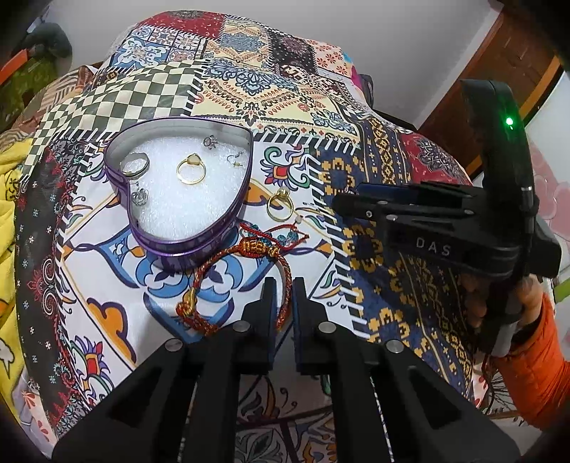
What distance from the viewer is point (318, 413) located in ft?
0.264

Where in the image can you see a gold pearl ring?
(280, 207)

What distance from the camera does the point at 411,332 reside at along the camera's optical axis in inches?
5.35

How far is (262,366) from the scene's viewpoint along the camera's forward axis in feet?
0.214

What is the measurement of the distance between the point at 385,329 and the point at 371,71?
181.3 cm

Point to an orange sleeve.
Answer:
[534,374]

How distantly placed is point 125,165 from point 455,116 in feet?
6.975

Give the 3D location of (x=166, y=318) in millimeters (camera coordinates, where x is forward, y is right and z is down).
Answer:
(89, -58, 43)

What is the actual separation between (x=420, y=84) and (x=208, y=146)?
2.140 m

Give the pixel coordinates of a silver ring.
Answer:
(134, 166)

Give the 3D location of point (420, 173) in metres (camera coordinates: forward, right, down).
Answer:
(0.254, 0.185, -0.077)

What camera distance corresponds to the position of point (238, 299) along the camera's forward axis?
0.114 meters

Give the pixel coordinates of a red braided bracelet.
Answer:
(214, 264)

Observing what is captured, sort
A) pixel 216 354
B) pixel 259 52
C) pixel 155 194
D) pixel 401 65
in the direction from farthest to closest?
1. pixel 401 65
2. pixel 259 52
3. pixel 155 194
4. pixel 216 354

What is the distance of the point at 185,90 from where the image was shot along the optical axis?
165 millimetres

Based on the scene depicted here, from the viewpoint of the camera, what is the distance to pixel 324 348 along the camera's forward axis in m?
0.072

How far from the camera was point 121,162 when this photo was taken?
0.348 ft

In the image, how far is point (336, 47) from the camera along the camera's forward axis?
1.845 feet

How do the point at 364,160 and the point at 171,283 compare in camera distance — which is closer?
the point at 171,283

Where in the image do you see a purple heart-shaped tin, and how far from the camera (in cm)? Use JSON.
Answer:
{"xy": [235, 210], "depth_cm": 11.4}

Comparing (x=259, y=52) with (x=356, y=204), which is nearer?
(x=356, y=204)

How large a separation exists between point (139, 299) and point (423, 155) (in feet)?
1.204
